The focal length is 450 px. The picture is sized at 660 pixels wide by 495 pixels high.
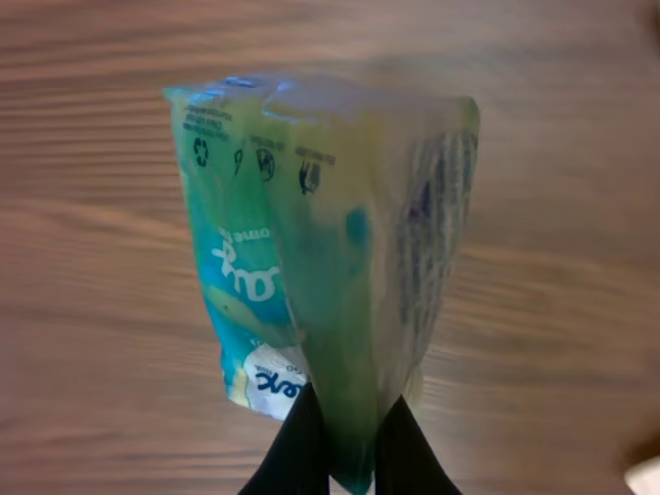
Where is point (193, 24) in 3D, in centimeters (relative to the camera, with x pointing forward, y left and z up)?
(24.7, 7.4, 12.1)

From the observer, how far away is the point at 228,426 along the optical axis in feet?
1.038

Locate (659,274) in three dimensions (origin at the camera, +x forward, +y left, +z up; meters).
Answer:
(0.246, -0.193, -0.016)

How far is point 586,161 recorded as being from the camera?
0.236m

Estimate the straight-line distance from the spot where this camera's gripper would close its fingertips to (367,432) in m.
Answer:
0.019

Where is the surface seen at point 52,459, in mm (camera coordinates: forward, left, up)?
(346, 205, -158)

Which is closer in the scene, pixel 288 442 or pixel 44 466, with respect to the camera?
pixel 288 442

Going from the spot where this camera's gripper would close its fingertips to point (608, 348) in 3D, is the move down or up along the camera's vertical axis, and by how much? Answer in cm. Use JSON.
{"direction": "down", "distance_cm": 2.8}

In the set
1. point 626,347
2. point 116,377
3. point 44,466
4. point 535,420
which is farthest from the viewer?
point 44,466

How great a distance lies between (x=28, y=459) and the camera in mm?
349

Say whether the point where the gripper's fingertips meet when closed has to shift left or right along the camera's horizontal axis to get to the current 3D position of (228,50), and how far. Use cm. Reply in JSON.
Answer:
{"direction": "left", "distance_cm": 6.2}

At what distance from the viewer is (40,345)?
0.319m

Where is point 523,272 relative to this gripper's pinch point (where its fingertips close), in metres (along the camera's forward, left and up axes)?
(0.163, -0.108, 0.019)

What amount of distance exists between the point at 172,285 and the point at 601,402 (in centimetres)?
28.5

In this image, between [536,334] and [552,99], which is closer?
[552,99]

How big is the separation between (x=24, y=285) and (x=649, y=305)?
1.299 ft

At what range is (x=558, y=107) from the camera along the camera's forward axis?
23.0 cm

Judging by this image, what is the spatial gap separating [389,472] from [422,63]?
0.722 feet

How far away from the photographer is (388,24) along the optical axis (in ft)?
0.761

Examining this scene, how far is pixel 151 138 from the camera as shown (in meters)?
0.267

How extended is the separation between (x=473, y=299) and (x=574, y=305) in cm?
6.0

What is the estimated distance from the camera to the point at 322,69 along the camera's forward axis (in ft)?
0.797

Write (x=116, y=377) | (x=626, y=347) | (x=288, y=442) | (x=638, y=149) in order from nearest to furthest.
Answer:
(x=288, y=442) → (x=638, y=149) → (x=626, y=347) → (x=116, y=377)

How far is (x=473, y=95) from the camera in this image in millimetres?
235

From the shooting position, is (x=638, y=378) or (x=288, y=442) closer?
(x=288, y=442)
